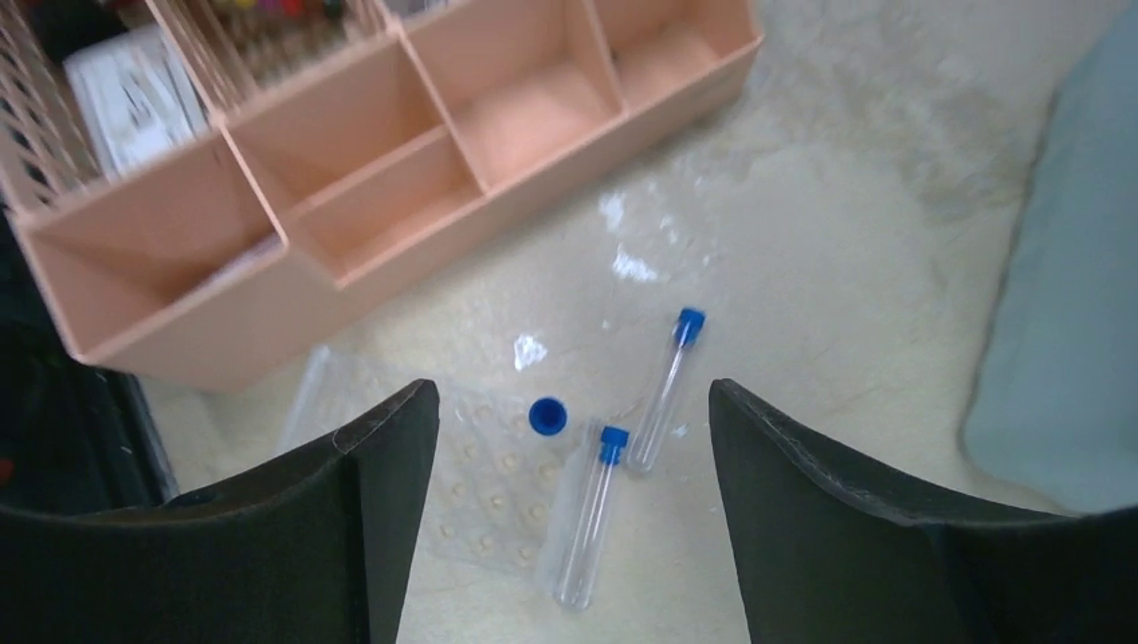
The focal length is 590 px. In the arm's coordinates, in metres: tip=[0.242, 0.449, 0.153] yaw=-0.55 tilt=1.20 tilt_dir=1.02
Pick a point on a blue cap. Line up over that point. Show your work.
Blue cap: pixel (546, 409)
Going straight down, the gripper lands at: (576, 448)
Offset right in the picture ≈ -0.010 m
Offset up in the picture ≈ 0.005 m
Picture right, in the arm's axes = (cos(yaw), sin(yaw)) = (cos(-0.55), sin(-0.55)) = (0.853, -0.523)
Picture up, in the arm's axes = (-sin(yaw), cos(yaw)) = (0.523, 0.853)
Move = offset right × picture right + offset up × picture up = -0.010 × (0.853, -0.523) + 0.005 × (0.523, 0.853) = (-0.006, 0.009) m
Goal = tip + move = (0.242, 0.449) + (-0.006, 0.009) = (0.236, 0.458) m
Distance to move = √((-0.006)² + 0.009²) = 0.011 m
Lined up before moving (within 0.02 m)? 0.011 < 0.02, so yes
